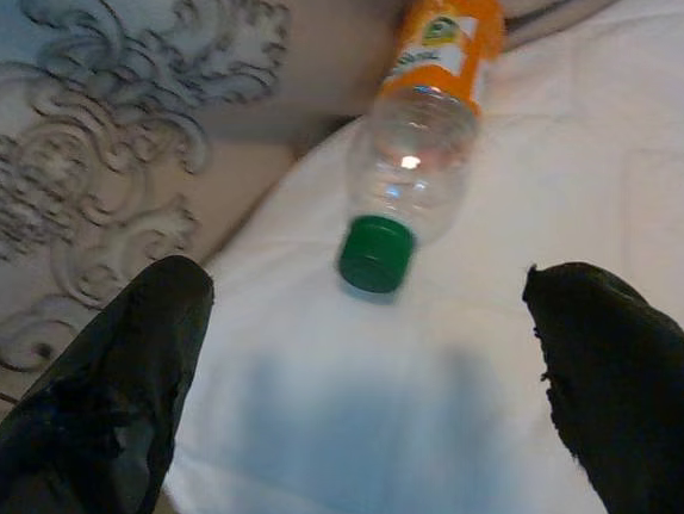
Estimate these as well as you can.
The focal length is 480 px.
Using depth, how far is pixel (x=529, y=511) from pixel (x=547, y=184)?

Straight line: 14.0cm.

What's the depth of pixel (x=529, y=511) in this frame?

Estimated at 17.4cm.

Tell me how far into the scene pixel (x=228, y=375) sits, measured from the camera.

Maybe 21.4cm.

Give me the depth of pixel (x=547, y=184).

22.8cm.

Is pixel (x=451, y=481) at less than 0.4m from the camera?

Yes.

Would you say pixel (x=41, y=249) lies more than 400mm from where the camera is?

No.

